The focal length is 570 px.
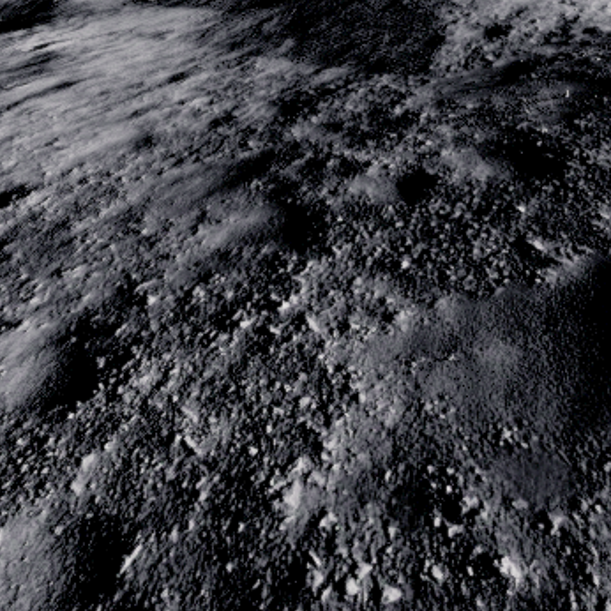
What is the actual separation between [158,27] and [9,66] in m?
5.69

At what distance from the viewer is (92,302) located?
4182 millimetres

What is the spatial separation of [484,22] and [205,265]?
27.7 feet

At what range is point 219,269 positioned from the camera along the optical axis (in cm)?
432

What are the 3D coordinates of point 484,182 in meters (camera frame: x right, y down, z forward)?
(1.50, -1.05, 4.88)

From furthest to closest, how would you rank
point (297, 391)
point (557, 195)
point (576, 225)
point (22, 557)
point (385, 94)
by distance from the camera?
point (385, 94) > point (557, 195) > point (576, 225) > point (297, 391) > point (22, 557)

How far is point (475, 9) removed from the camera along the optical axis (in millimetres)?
10896

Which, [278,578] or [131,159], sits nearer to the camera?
[278,578]

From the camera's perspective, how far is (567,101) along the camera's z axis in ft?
20.4

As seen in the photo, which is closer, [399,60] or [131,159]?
[131,159]

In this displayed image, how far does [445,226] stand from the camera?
4.34 meters

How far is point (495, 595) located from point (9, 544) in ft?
6.55

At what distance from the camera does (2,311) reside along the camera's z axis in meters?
4.26

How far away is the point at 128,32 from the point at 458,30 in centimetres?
1295

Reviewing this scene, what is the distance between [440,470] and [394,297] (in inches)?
54.3

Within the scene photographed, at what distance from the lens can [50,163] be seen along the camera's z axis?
7456 mm

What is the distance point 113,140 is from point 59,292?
4377mm

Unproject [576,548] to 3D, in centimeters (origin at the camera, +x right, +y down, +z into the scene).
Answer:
(96, 86, 214)

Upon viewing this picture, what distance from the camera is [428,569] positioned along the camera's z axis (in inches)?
84.7

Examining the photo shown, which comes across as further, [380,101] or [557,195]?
[380,101]

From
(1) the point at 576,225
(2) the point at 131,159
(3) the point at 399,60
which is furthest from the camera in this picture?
(3) the point at 399,60

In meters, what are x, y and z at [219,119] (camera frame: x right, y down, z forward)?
(-1.30, -2.79, 8.24)

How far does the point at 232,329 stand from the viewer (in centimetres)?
362
